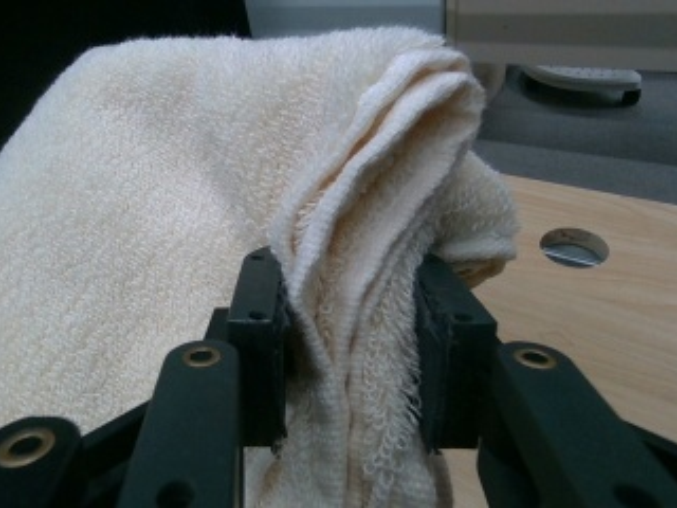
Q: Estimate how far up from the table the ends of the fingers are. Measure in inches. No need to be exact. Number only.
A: 8
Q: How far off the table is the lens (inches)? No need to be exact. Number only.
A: 11
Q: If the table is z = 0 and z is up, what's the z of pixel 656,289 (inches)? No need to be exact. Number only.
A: 0
